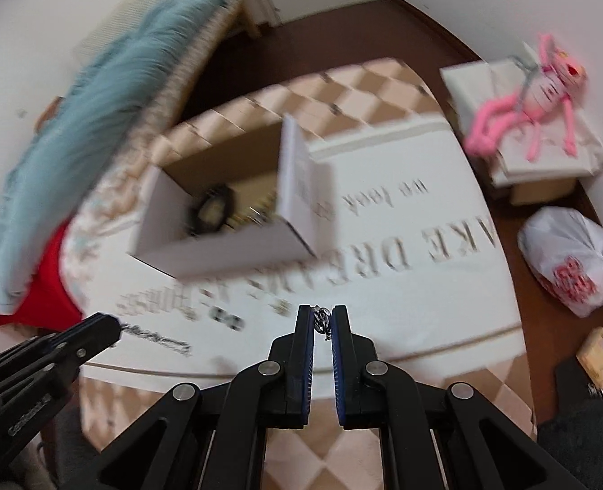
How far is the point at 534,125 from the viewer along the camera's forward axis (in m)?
0.476

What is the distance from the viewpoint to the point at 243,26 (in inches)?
64.67

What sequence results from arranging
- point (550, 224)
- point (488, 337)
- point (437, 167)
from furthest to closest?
point (550, 224) → point (437, 167) → point (488, 337)

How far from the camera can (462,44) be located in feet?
2.820

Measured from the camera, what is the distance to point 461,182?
234 mm

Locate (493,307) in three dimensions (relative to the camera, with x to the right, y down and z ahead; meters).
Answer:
(0.154, 0.051, 0.181)

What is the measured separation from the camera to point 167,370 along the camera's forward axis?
260mm

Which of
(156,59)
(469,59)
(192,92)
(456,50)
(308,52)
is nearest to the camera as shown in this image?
(156,59)

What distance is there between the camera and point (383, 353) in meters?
0.200

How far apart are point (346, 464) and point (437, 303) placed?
153 millimetres

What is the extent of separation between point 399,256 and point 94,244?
520 mm

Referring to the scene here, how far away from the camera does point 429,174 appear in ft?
0.819

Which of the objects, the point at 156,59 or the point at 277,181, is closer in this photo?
the point at 277,181

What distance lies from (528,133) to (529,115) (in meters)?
0.054

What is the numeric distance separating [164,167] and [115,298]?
20.6 cm

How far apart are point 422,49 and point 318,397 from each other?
1490 millimetres

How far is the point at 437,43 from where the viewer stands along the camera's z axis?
1022 millimetres

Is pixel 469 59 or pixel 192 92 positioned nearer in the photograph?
pixel 469 59

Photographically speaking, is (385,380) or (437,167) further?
(437,167)

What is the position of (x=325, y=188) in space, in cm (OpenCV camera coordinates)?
(2.5, -5.9, 28.5)

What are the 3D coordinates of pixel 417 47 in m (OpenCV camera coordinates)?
(0.563, -1.003, 1.047)

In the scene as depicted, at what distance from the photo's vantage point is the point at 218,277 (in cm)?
28.5

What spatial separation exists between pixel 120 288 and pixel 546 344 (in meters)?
0.874
